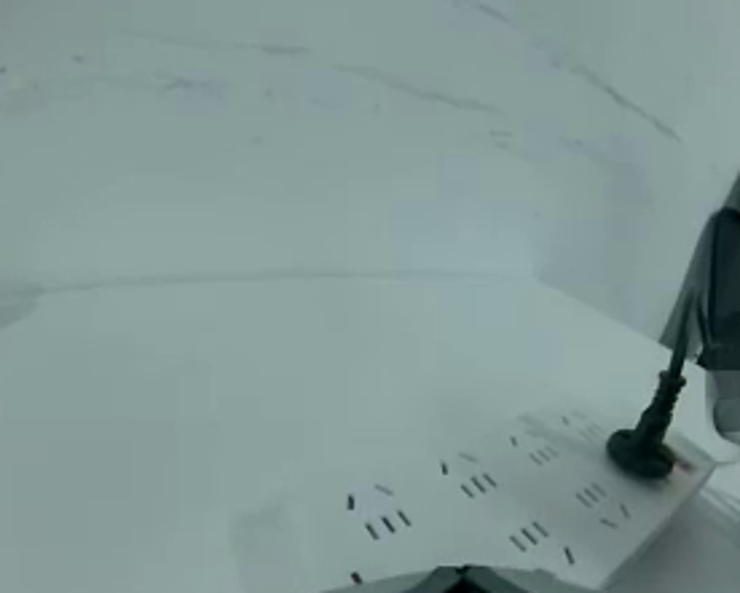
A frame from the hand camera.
- the spot at pixel (516, 95) depth (from camera): 46.4 centimeters
- strip position in the image: (489, 511)
- est. distance the spot at pixel (116, 521) to the spot at pixel (714, 280): 123.2 centimeters
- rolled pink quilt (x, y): No rolled pink quilt in this image
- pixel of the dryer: Not in frame
